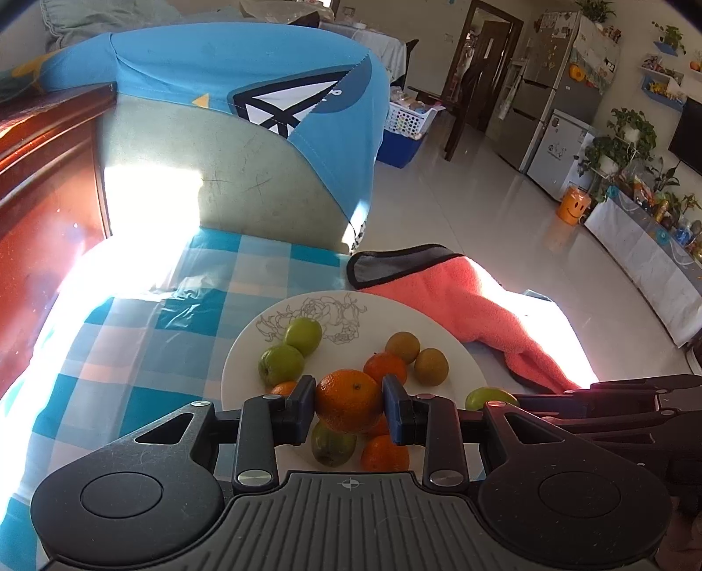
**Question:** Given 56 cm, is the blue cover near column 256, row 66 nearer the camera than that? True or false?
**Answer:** true

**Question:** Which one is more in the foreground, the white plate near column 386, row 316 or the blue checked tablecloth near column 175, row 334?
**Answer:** the blue checked tablecloth

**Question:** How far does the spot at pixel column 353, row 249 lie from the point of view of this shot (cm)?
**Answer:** 40.1 cm

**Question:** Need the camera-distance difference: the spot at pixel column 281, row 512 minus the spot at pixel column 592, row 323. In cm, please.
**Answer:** -110.2 cm

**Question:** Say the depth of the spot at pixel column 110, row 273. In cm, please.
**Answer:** 26.7 cm

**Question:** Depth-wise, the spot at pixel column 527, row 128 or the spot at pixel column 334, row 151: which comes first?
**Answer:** the spot at pixel column 334, row 151

